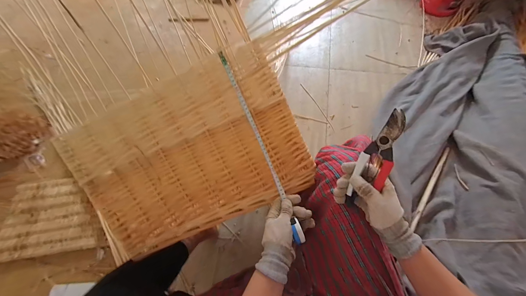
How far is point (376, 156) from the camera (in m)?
0.39
